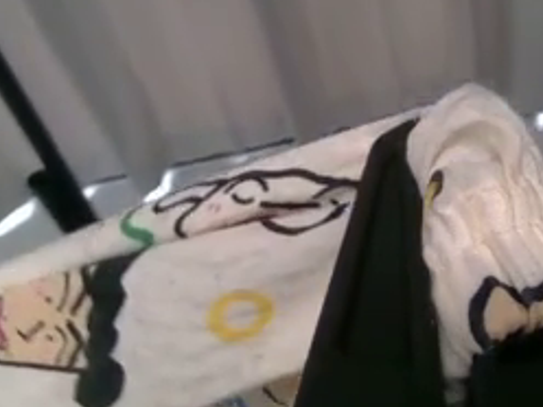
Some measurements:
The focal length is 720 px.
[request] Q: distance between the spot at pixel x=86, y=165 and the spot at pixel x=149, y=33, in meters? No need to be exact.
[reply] 0.40 meters.
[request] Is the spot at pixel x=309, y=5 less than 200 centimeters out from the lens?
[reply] Yep.
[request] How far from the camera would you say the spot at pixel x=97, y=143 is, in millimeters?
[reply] 1616 millimeters.
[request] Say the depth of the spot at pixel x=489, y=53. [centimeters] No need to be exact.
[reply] 146 centimeters.
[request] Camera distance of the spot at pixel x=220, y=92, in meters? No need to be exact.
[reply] 1.54 meters.
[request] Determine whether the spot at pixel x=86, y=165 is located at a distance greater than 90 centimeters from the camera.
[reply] Yep.
